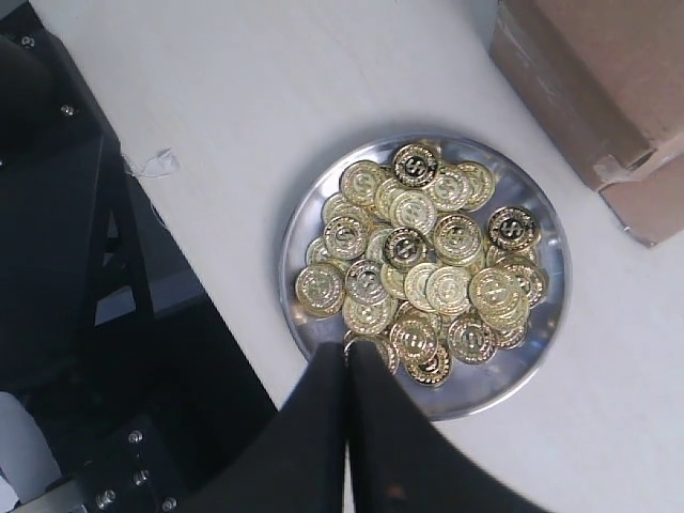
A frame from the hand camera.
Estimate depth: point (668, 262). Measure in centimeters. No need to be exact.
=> about 36 cm
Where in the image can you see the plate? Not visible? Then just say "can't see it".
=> (516, 375)
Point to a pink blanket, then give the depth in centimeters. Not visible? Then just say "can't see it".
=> can't see it
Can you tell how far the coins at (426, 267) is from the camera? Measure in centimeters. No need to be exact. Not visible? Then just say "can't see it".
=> about 37 cm
